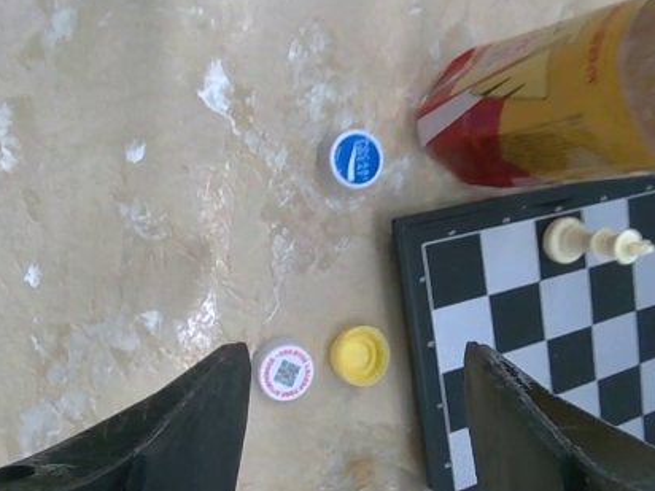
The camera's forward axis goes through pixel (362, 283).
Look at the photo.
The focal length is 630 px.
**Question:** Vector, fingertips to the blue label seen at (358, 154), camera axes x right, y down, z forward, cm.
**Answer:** 0.0, -8.1, 16.0

